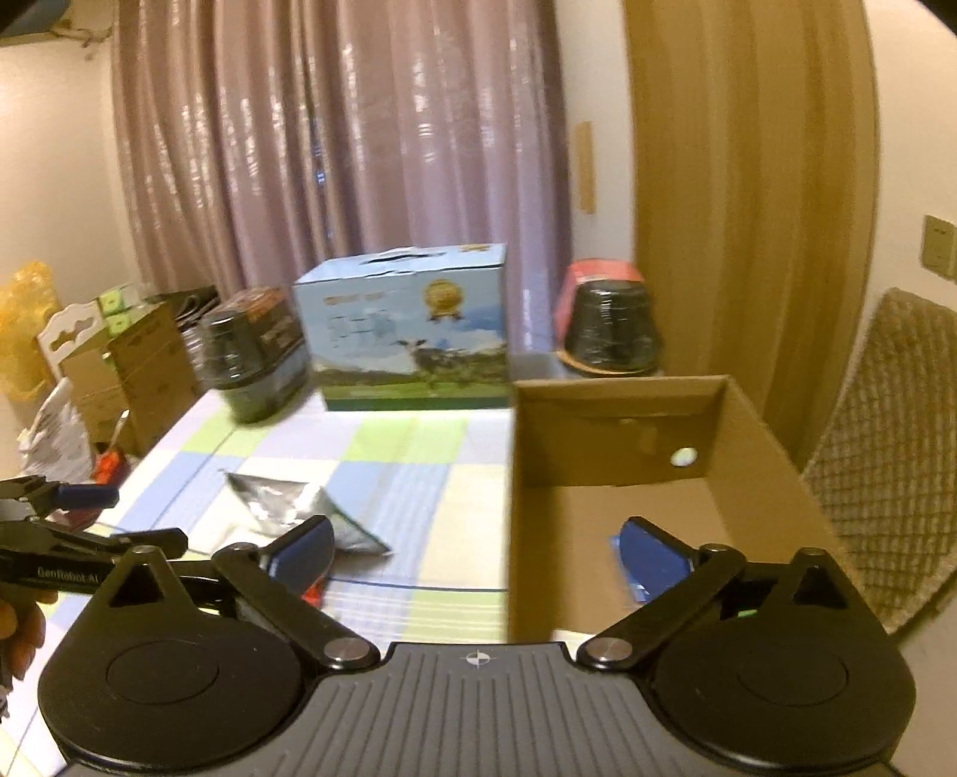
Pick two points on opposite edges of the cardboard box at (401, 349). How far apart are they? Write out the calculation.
Physical span ≈ 22.2 cm
Edges: (398, 250), (404, 408)
Span in the image = √((404 − 398)² + (408 − 250)²) = 158 px
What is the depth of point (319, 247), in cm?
143.1
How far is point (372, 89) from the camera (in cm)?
118.1
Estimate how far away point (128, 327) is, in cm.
101.9
